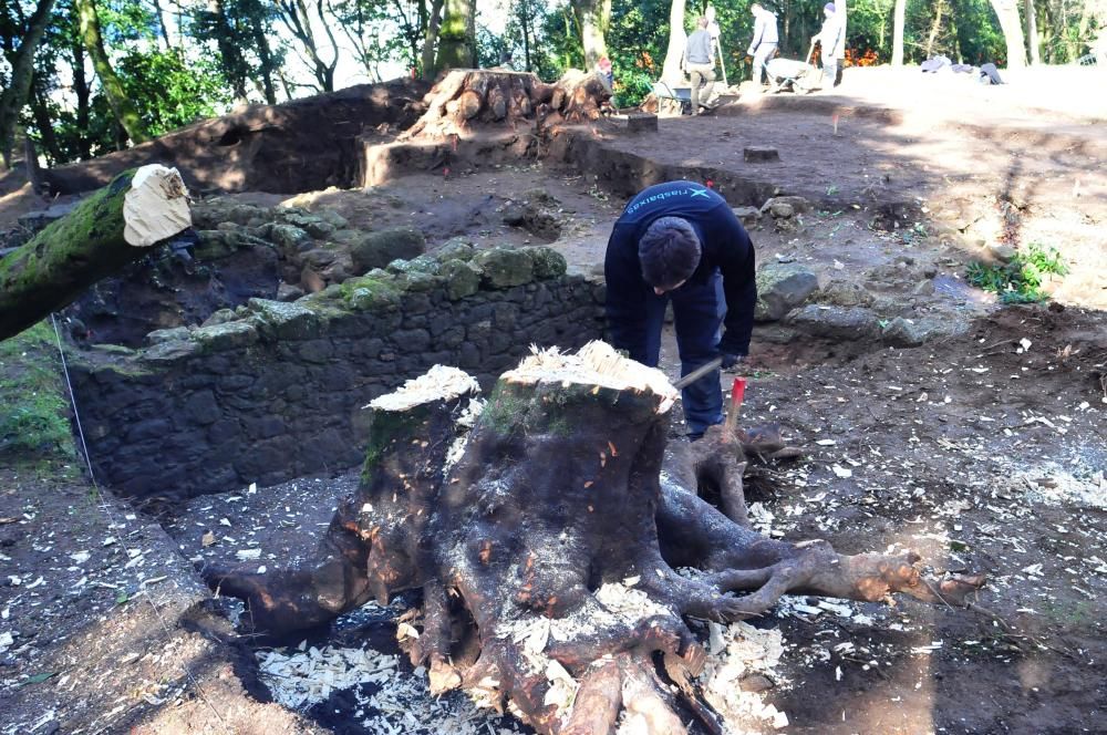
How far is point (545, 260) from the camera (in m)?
6.191
